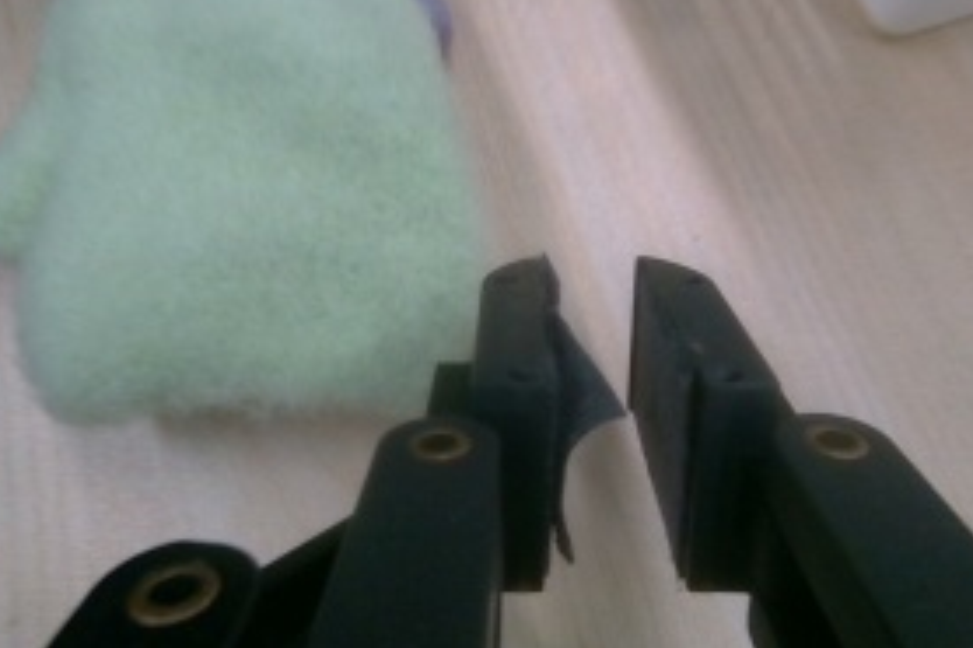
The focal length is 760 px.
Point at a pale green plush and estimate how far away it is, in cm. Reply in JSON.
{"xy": [218, 190], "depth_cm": 10.9}
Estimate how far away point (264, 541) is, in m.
0.119
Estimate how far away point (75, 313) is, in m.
0.103
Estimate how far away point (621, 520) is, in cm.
11.9
